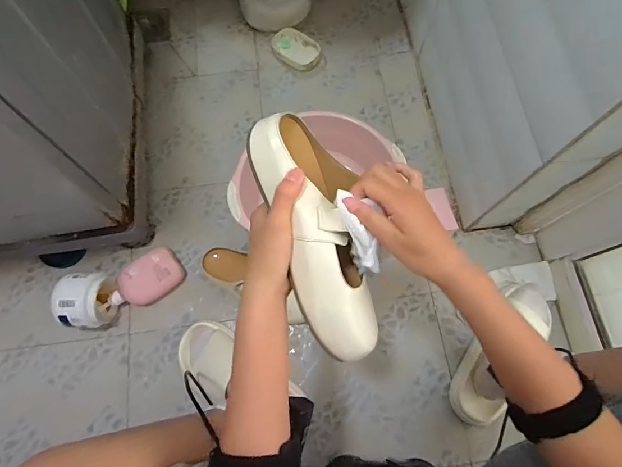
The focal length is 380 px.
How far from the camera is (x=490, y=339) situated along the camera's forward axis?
0.34 meters

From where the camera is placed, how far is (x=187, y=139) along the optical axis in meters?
0.88

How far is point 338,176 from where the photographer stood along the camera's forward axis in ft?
1.33

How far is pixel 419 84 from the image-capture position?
3.054 feet

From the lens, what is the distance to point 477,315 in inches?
13.45

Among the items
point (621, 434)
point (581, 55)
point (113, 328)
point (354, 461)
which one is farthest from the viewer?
point (113, 328)

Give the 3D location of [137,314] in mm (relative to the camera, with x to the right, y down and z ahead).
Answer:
(-343, 160, 754)

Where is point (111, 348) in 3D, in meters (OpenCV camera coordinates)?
(-0.388, 0.223, 0.745)

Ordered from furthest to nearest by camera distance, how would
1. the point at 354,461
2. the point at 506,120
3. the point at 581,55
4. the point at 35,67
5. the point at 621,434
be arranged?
the point at 354,461 → the point at 506,120 → the point at 35,67 → the point at 581,55 → the point at 621,434

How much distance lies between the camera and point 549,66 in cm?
48.7

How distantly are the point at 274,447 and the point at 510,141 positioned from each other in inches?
21.70

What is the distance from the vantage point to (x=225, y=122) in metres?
0.89

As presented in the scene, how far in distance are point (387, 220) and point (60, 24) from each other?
22.06 inches

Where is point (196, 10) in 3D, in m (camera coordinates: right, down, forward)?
(-0.311, -0.605, 1.021)

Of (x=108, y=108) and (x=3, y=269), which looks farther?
(x=3, y=269)

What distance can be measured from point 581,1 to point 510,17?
0.15 m

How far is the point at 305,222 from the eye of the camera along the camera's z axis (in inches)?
13.63

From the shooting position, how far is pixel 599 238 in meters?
0.64

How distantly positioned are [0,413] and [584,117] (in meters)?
1.04

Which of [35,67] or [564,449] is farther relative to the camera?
[35,67]

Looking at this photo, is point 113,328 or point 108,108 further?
point 113,328

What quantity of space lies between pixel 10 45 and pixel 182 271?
18.09 inches
